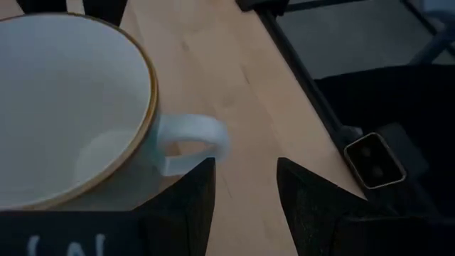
<question>In the image from the wrist camera, what shift lines the gripper up on the handle?
A) 28 mm to the right, 17 mm up
B) 28 mm to the left, 17 mm up</question>
<answer>B</answer>
<question>How far is the blue-patterned white mug from the end effector fingertips?
A) 317 mm
B) 114 mm
C) 161 mm
D) 226 mm</question>
<answer>B</answer>
<question>How far ahead of your fingertips is the handle, counting only the way the gripper faces, in mm?</question>
<answer>12 mm</answer>
